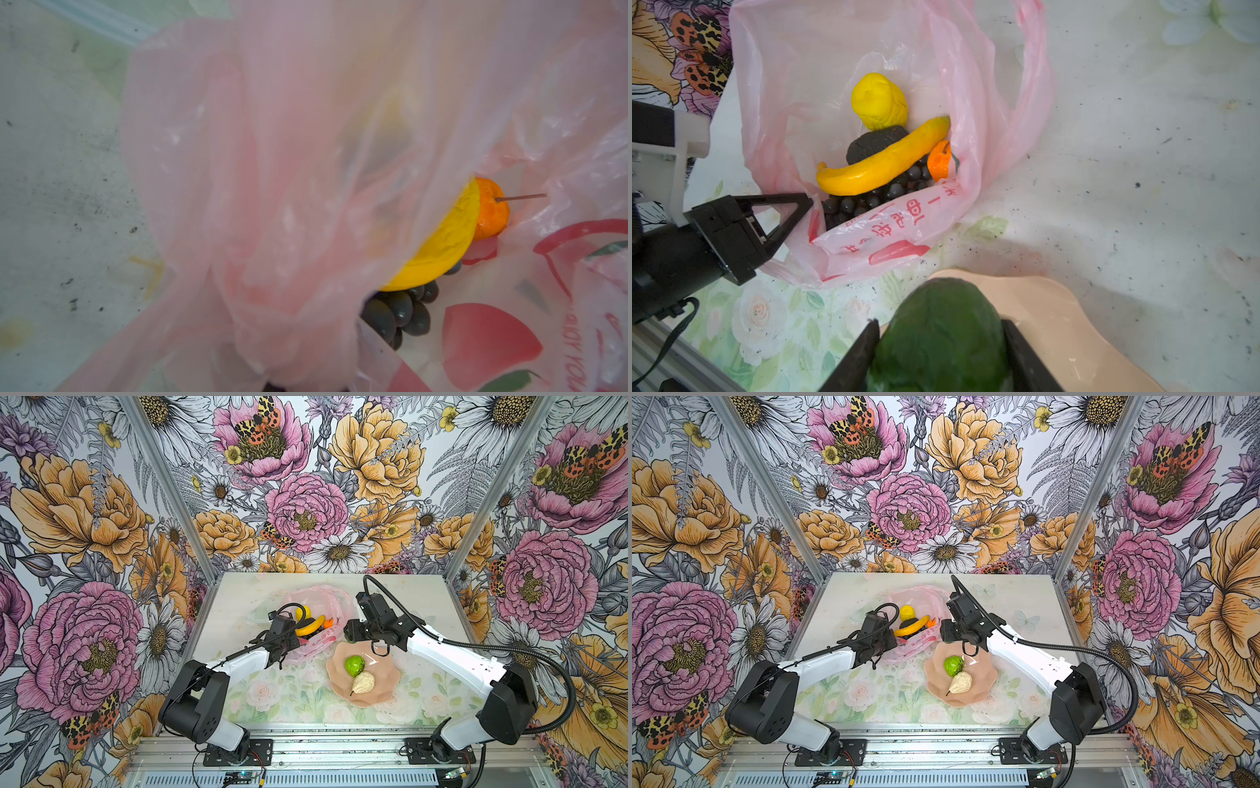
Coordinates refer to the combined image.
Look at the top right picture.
Left or right: where is the banana at (x=882, y=160) relative to the jaws? Reply in plain English.
From what I can see, left.
how far left-right is the lemon at (x=878, y=100) relative to the hand
Report lengths in inches. Reply in plain English.
From here, 2.8 inches left.
Is the tangerine at (x=938, y=160) within a radius of 5 inches around the gripper fingertips? Yes or no?
no
Along the gripper's pointing direction, would the lemon at (x=878, y=100) lie beyond a 7 inches advance? Yes or no?
yes
